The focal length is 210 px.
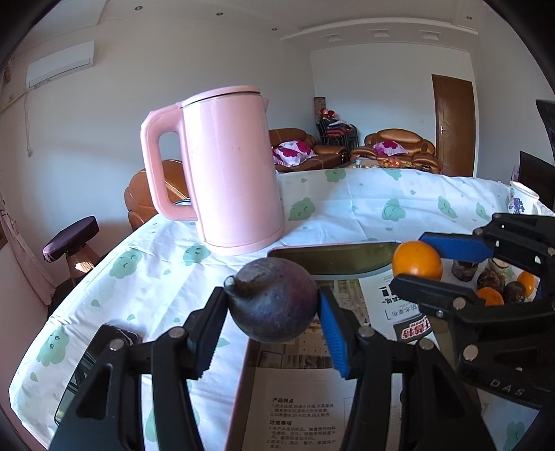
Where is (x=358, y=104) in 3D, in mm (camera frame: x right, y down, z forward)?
(1757, -2702, 3433)

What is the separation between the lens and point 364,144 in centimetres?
376.7

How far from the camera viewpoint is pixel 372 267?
0.720 feet

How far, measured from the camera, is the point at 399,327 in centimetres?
15.5

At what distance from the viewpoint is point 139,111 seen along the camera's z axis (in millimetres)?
1649

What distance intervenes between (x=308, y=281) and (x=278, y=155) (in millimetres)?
2623

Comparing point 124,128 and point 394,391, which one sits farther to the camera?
point 124,128

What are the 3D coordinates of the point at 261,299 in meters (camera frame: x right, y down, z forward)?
(-0.005, 0.030, 0.098)

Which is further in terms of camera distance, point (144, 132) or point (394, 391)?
point (144, 132)

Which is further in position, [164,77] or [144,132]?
[164,77]

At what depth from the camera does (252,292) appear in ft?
0.328

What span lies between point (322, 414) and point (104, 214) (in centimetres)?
236.3

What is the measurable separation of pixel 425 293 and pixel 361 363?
5.9 centimetres

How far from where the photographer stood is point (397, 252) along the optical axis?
12.3 centimetres

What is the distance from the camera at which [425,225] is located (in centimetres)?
30.0

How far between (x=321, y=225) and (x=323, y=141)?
402.8 centimetres

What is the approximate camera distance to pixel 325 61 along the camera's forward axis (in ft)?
10.832

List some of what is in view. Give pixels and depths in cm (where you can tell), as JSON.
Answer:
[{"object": "dark purple fruit", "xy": [274, 300], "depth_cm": 9.8}, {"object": "door", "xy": [453, 127]}, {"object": "pink kettle", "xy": [229, 167], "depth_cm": 25.8}, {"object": "cup", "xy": [522, 200]}]
